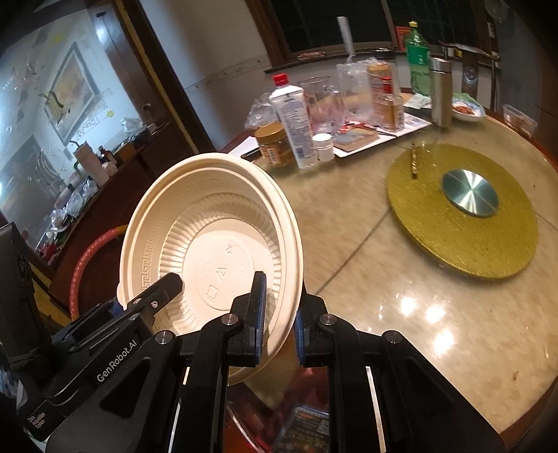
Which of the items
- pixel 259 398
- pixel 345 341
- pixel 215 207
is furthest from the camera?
pixel 259 398

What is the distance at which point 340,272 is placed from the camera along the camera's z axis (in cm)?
27.9

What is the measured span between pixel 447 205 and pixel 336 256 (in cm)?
20.0

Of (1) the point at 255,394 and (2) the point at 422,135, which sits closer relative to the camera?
(1) the point at 255,394

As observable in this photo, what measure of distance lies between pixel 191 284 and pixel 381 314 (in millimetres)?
213

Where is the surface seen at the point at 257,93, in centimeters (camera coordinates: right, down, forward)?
(-14.3, -102.6, 141.5)

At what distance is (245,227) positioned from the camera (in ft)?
0.498

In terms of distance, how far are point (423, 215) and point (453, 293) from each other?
12.4 centimetres

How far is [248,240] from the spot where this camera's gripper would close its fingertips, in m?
0.040

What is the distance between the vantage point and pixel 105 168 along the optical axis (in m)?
0.826

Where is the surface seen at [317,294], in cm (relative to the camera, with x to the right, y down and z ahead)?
(5.4, 8.7, 27.0)

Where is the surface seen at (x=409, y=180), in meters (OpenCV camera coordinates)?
(0.229, -0.082, 0.315)

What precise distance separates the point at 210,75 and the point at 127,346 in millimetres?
1839

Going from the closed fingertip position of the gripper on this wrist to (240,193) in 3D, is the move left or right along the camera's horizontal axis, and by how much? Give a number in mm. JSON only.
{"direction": "left", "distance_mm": 26}

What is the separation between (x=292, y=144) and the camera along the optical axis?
0.381 m

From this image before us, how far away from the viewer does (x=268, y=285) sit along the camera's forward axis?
13.5cm

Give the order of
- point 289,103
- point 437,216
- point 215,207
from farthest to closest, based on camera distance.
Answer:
point 289,103 > point 437,216 > point 215,207

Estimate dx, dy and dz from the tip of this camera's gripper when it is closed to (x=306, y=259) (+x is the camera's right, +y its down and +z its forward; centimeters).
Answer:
(4.2, 1.0, 18.1)

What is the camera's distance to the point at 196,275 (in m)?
0.158

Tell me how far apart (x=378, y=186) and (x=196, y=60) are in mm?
1720

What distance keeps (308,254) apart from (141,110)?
1.523m

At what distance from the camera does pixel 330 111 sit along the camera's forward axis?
41.7 cm

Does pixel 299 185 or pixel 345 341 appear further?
pixel 299 185

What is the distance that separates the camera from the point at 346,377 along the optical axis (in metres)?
0.051

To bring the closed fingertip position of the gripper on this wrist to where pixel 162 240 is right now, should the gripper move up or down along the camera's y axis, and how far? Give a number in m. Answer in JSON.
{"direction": "up", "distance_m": 0.026}

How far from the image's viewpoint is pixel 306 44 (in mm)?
1122

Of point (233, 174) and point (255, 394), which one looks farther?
point (255, 394)
